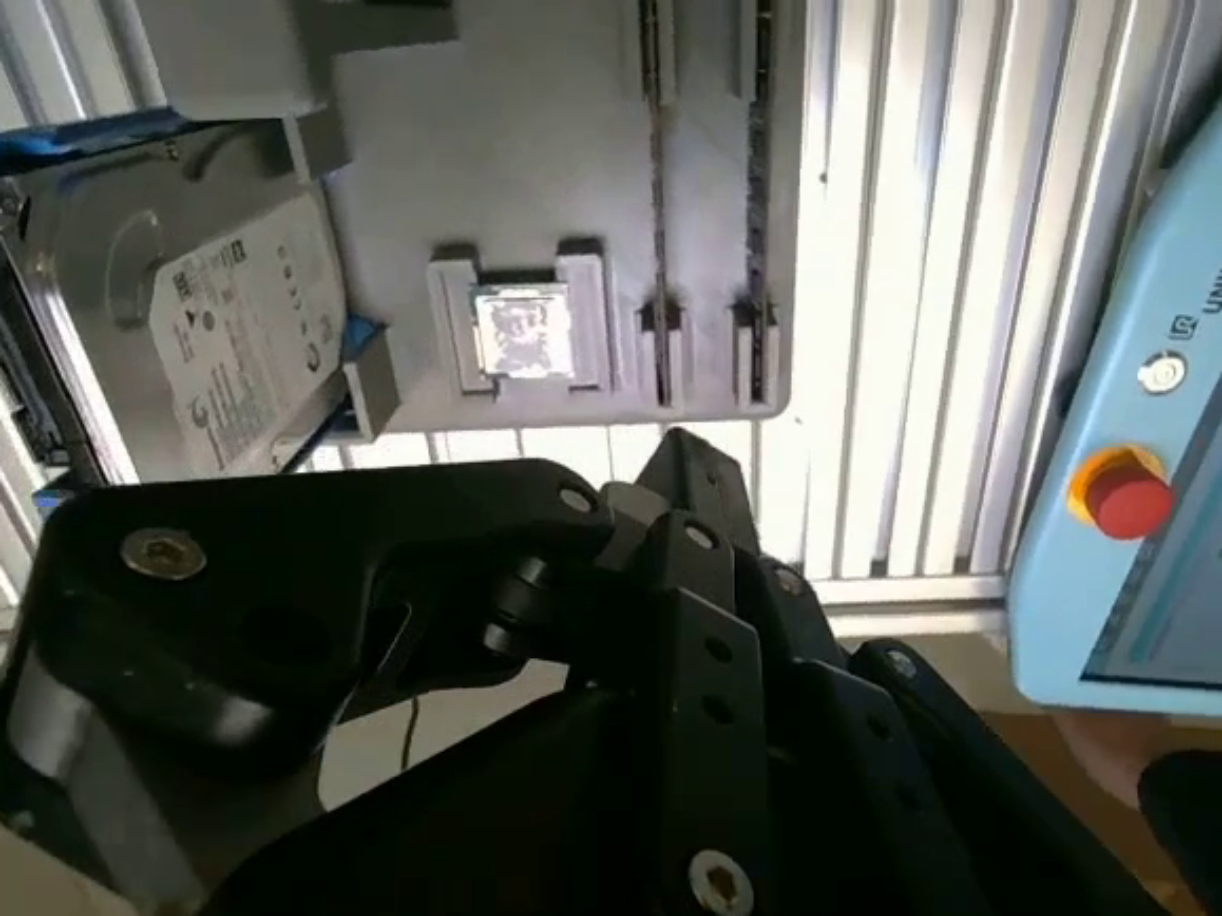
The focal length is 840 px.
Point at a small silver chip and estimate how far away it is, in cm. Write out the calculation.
Pixel: (522, 317)
Endpoints: (475, 335), (570, 329)
Apparent size = √((570 - 475)² + (335 - 329)²) = 95 px
Real size ≈ 3.6 cm
Distance = focal length · real size / apparent size = 840 · 3.6 / 95 = 31.8 cm
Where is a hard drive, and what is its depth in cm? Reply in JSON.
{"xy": [169, 321], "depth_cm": 21.0}
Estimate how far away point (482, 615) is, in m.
0.104
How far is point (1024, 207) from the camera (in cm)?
31.2
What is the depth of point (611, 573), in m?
0.109
